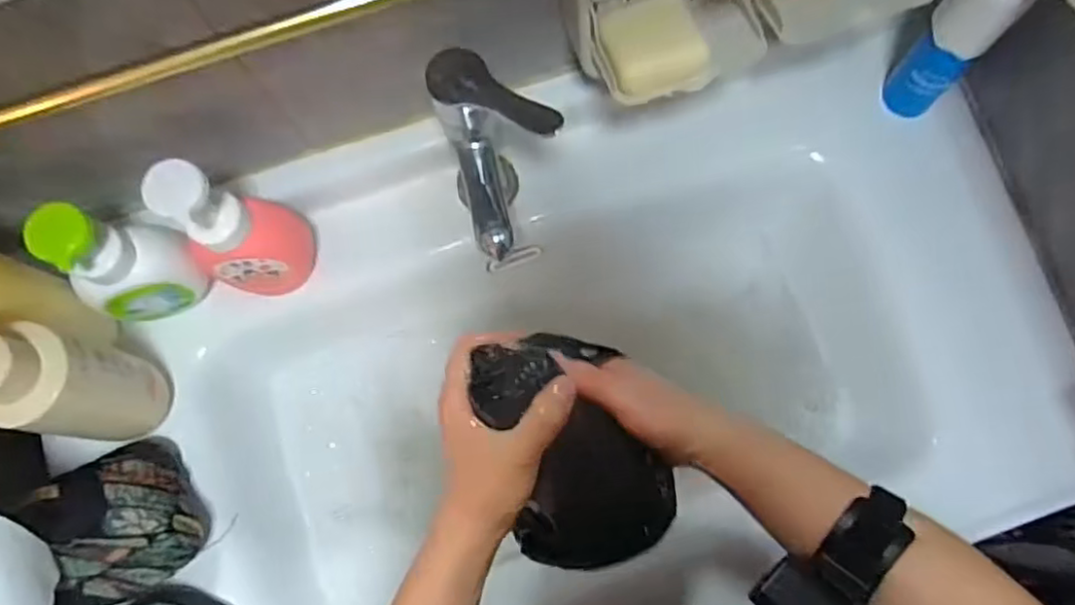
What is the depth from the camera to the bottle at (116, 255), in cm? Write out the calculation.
Opposite edges: (21, 237), (210, 289)
Actual span across the view: about 15.9 cm
Apparent span = sqrt((210 - 21)^2 + (289 - 237)^2) = 196 px
Focal length: about 650 px
Distance from the camera = focal length * actual span / apparent span = 650 * 15.9 / 196 = 52.7 cm
